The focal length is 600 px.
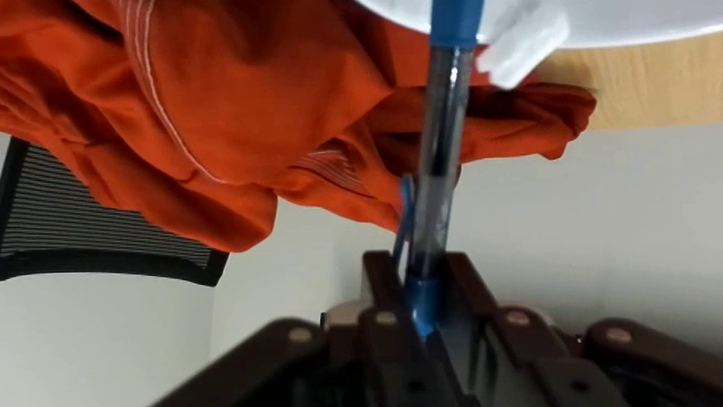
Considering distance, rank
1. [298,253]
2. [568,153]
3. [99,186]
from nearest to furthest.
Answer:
[99,186]
[568,153]
[298,253]

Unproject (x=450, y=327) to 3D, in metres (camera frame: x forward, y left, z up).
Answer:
(0.153, -0.022, -0.031)

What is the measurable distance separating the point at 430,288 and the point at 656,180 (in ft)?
3.86

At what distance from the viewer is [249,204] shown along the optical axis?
404mm

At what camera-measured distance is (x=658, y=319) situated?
1.23m

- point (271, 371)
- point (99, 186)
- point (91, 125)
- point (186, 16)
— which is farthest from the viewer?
point (99, 186)

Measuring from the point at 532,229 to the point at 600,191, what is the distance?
15.2cm

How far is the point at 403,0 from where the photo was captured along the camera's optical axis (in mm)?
164

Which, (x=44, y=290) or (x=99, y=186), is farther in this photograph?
(x=44, y=290)

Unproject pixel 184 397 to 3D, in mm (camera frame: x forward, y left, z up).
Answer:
(98, 30, -33)

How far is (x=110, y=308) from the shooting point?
144.6 centimetres

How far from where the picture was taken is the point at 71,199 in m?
0.86

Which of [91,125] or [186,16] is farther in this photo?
[91,125]

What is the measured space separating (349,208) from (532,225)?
98.5cm

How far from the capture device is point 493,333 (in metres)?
0.12

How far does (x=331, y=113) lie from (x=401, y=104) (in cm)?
10.6

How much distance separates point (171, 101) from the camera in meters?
0.26

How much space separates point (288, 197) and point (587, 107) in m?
0.27

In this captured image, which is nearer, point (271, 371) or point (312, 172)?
point (271, 371)

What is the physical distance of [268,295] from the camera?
1636 mm

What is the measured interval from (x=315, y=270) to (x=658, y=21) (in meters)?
1.43

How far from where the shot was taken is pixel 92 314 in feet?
4.63

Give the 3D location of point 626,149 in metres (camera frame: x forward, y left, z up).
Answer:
(1.230, -0.509, 0.104)
